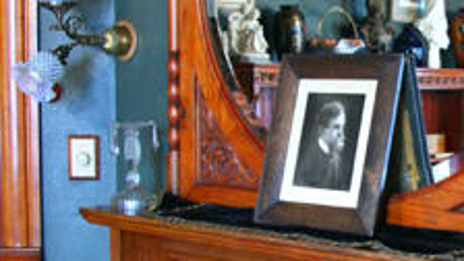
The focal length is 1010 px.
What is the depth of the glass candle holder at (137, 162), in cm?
292.0
